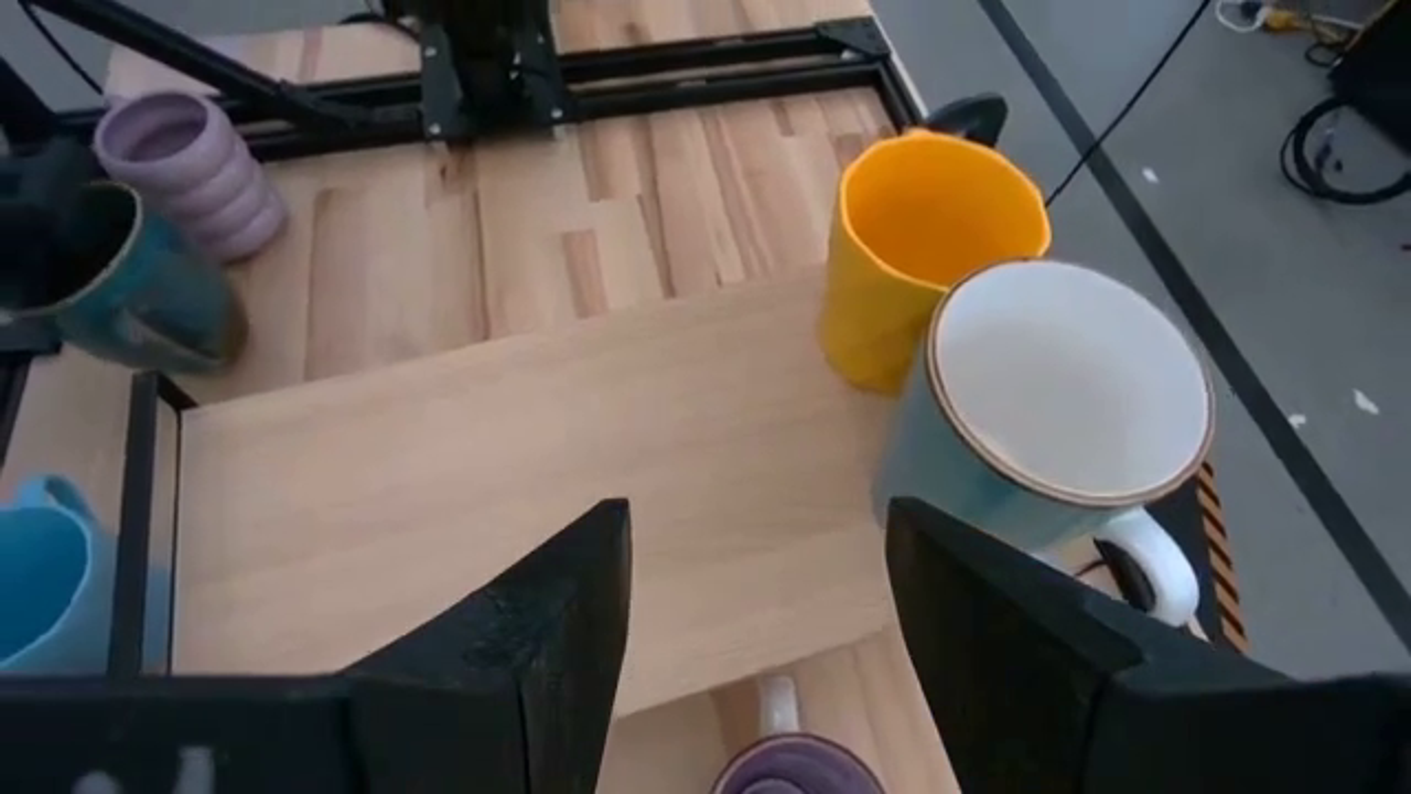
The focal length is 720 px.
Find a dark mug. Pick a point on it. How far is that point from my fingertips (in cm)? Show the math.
Where the fingertips would meet: at (766, 523), depth ≈ 10.9 cm
Dark mug: at (144, 305), depth ≈ 43.0 cm
Ahead = object depth - fingertip depth = 43.0 - 10.9 = 32.1 cm
Right of the fingertips ≈ -34.5 cm
Down from the fingertips ≈ -7.6 cm
Straight-line distance = √(ahead² + right² + down²) = √(32.1² + (-34.5)² + (-7.6)²) = 47.7 cm
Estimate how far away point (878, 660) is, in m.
0.444
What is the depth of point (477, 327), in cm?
55.5
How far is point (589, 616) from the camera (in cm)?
7.9
